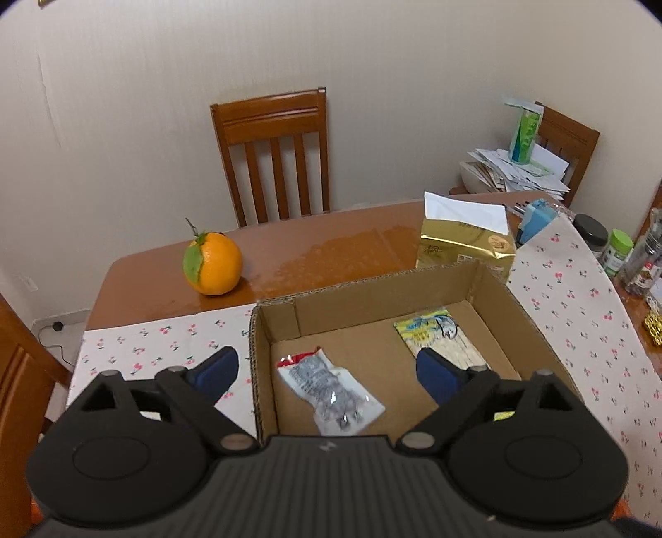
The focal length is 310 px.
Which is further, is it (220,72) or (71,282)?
(71,282)

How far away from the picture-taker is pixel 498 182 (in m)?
0.957

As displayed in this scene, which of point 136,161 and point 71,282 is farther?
point 71,282

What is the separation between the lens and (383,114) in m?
1.048

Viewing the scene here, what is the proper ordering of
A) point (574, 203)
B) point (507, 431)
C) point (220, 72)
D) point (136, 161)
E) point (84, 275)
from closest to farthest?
point (507, 431) → point (220, 72) → point (136, 161) → point (574, 203) → point (84, 275)

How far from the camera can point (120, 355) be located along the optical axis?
32.4 cm

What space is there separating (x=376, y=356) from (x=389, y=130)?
41.29 inches

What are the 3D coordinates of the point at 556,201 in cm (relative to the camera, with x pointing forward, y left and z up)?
(56.8, -54.5, 18.3)

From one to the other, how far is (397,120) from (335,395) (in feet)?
3.676

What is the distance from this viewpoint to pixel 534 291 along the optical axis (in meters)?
0.370

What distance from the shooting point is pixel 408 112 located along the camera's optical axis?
105.8cm

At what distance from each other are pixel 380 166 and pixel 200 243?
100.9 cm

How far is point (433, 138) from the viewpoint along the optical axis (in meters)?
1.149

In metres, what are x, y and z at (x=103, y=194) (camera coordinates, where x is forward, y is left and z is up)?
(0.969, 0.903, 0.336)

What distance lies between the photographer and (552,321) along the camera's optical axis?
32.9 centimetres

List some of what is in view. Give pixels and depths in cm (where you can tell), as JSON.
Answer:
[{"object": "long yellow noodle pack", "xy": [438, 335], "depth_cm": 30.4}, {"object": "open cardboard box", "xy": [372, 285], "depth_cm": 30.4}, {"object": "grey-and-clear snack packet", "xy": [331, 392]}, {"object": "gold tissue pack", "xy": [467, 244], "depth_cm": 36.1}]

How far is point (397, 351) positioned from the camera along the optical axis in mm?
310

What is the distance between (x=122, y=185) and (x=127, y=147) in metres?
0.161
